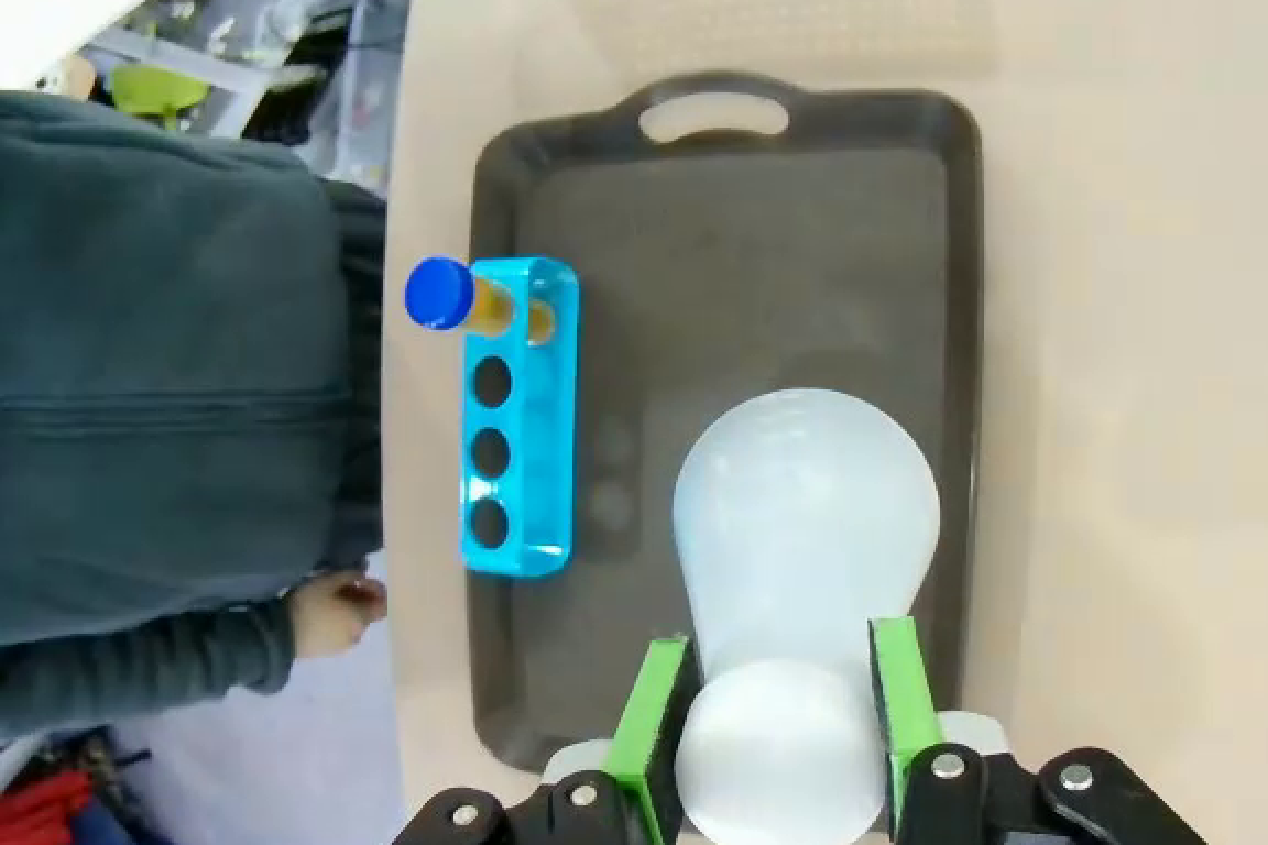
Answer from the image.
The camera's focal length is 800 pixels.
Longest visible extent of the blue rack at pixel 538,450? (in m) roughly 0.172 m
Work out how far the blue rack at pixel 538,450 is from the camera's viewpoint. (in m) roughly 0.426 m
